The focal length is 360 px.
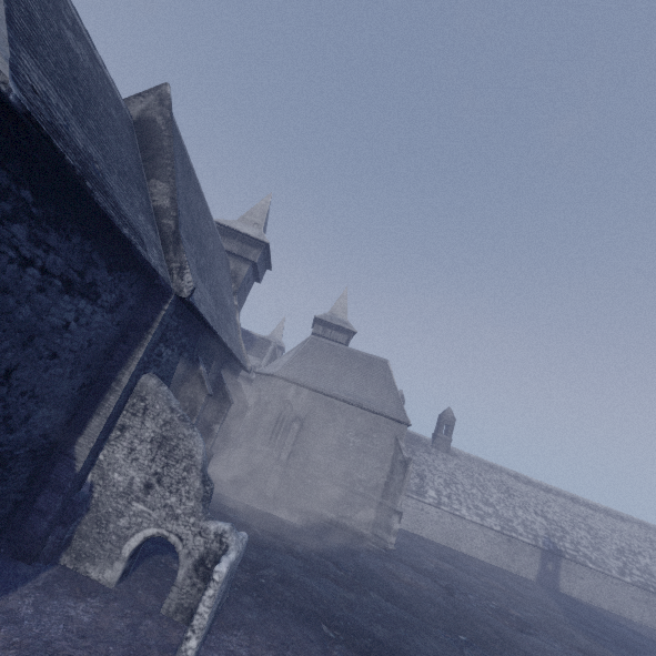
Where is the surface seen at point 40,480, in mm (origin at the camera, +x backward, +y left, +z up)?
(-8272, 6778, -3574)

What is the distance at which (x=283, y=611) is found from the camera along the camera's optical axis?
10301mm

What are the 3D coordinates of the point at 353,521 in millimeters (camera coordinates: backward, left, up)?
(-22816, -1569, -12169)

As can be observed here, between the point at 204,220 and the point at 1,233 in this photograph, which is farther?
the point at 204,220

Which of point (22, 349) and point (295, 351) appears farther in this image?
point (295, 351)

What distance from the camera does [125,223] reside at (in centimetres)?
703

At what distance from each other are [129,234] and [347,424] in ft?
67.0

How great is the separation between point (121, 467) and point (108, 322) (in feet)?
12.2

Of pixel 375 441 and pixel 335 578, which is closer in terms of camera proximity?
pixel 335 578

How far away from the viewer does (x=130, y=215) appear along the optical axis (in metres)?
7.75

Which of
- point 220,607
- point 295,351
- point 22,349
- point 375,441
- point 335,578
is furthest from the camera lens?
point 295,351

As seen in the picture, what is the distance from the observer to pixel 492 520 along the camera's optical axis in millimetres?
34487

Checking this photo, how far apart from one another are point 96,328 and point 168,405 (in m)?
2.72

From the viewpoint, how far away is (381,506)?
22.8 meters

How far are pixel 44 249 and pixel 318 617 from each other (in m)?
11.9

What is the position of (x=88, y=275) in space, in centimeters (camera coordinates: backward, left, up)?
(-714, 494, 108)

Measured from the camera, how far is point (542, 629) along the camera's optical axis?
18753 mm

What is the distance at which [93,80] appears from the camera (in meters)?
8.04

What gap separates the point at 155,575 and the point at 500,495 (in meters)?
37.4

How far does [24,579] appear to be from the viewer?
7.33 m

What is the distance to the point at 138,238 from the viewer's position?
765 cm

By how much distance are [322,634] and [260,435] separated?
15.8m

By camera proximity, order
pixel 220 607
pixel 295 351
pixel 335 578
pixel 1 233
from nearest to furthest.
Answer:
pixel 1 233 < pixel 220 607 < pixel 335 578 < pixel 295 351
